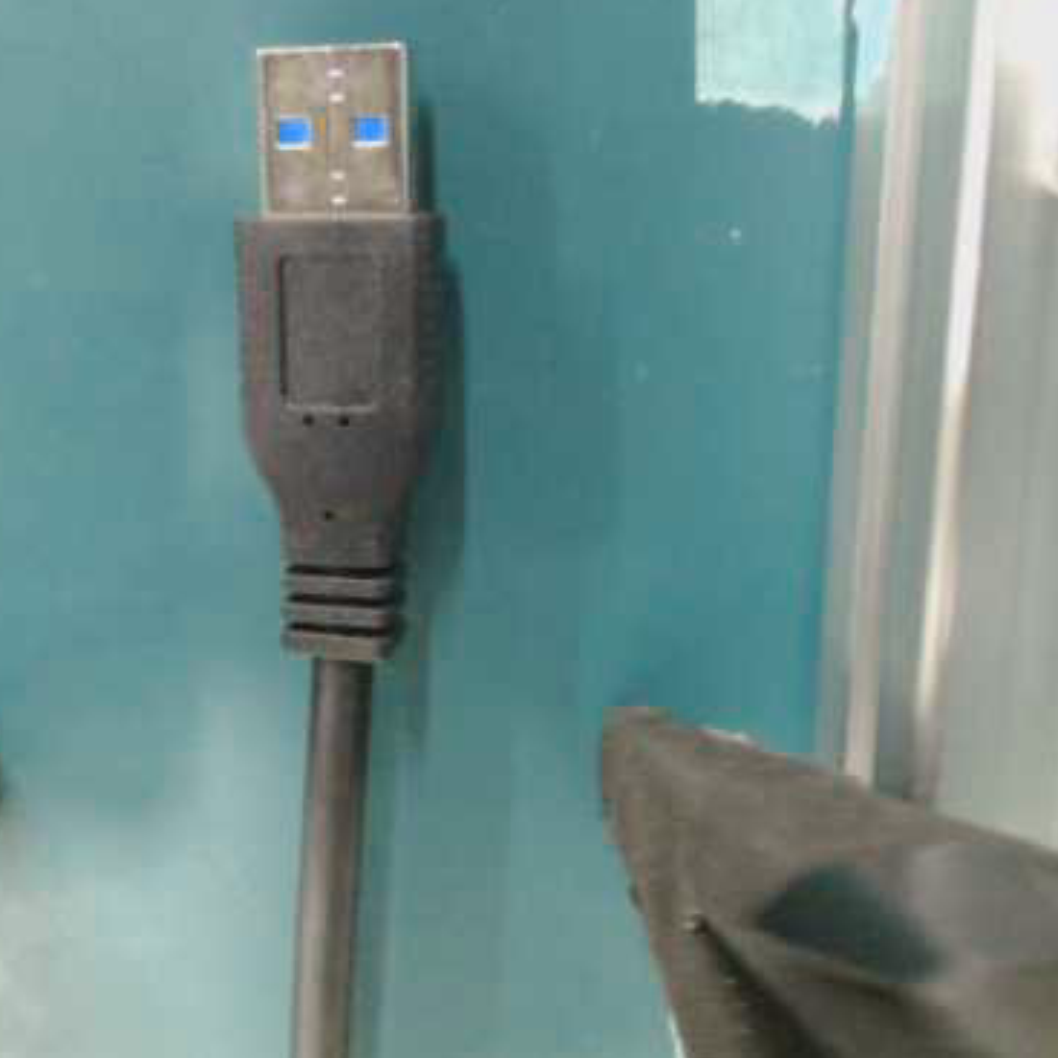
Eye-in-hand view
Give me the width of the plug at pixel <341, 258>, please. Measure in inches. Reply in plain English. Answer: The plug at pixel <341, 258> has a width of 0.6 in.
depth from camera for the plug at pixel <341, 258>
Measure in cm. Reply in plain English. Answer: In this image, the depth of the plug at pixel <341, 258> is roughly 14.4 cm.
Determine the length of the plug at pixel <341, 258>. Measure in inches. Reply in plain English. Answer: Measured along its longest side, the plug at pixel <341, 258> is about 1.9 in.
